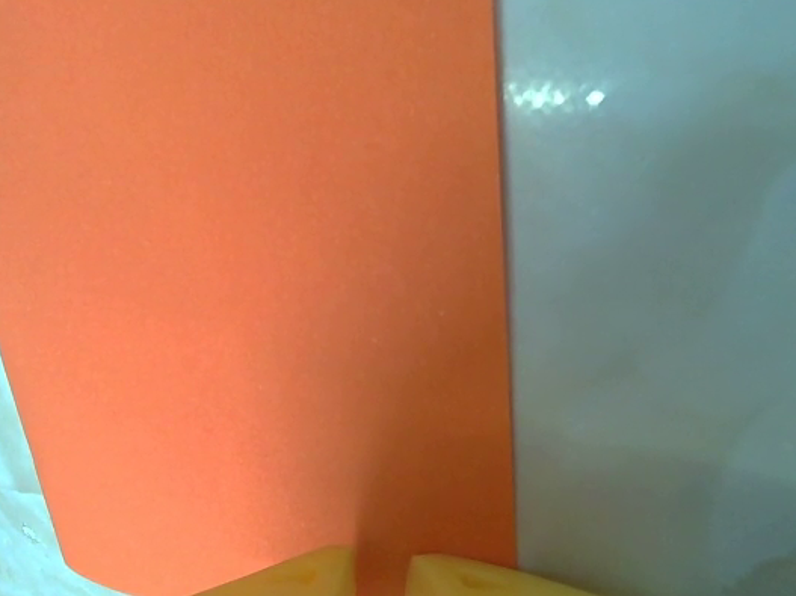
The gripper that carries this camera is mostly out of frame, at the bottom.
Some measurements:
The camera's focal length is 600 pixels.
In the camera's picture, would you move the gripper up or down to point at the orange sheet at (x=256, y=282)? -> Up in the wrist-cam view.
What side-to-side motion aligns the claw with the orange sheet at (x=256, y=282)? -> Best guess: 0.019 m left.
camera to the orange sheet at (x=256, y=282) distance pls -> 0.079 m or so.
